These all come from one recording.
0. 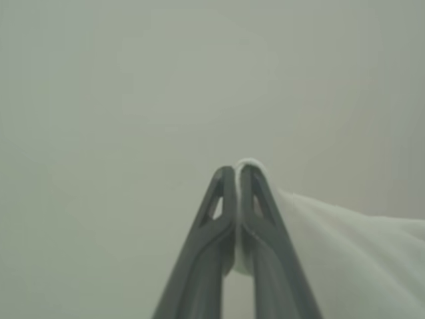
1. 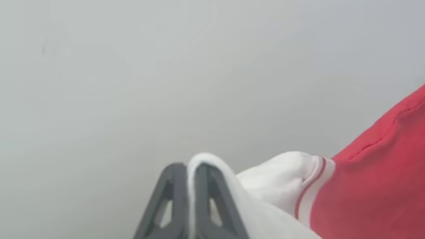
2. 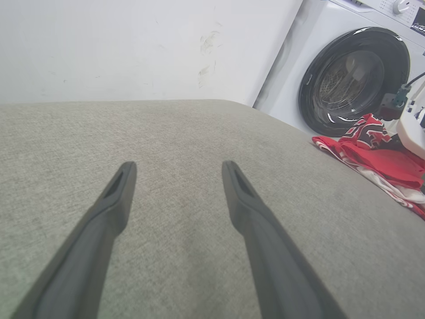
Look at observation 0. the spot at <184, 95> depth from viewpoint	408 millimetres
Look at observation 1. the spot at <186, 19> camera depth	594 millimetres
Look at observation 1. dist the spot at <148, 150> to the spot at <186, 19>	207 millimetres
